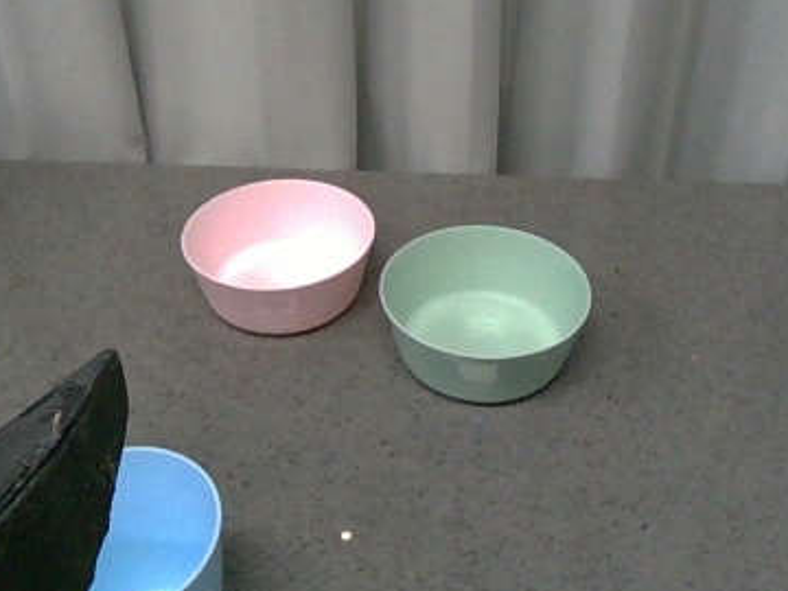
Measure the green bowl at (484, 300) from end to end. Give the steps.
Real size ≈ 11.5 cm
Opposite edges: (388, 314), (587, 314)
Apparent size = 587 − 388 = 199 px
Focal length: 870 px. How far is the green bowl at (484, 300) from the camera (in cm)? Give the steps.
Distance from the camera = focal length × real size / apparent size = 870 × 11.5 / 199 = 50.3 cm
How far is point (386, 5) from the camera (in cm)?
66.7
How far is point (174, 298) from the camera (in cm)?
56.1
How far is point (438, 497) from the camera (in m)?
0.43
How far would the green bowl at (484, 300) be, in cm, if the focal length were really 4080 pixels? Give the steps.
Distance from the camera = focal length × real size / apparent size = 4080 × 11.5 / 199 = 235.8 cm
